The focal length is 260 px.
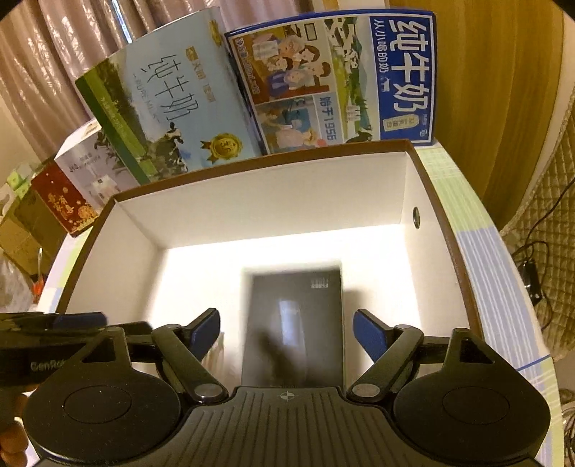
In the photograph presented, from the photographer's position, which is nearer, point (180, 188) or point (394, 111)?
point (180, 188)

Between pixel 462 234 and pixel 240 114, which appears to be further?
pixel 240 114

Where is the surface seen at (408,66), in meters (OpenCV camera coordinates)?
(0.168, -0.251, 0.280)

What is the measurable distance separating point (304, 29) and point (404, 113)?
19.2 cm

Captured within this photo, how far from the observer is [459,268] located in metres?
0.139

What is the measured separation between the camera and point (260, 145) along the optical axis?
15.48 inches

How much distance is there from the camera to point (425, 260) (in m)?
0.211

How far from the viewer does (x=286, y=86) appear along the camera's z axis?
1.069ft

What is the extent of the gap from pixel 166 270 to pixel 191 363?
0.309 meters

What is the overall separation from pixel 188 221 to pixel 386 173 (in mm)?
234

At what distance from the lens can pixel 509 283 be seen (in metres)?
0.223

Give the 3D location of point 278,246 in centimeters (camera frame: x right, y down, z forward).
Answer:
(-1.0, -0.2, 32.4)

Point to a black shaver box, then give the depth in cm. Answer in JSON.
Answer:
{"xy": [292, 323], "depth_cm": 21.5}

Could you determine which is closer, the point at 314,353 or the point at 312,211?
the point at 314,353

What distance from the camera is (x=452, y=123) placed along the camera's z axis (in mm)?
443

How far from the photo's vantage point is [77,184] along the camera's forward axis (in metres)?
0.368

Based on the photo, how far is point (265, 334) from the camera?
0.215 meters

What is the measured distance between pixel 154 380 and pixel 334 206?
25.5 centimetres
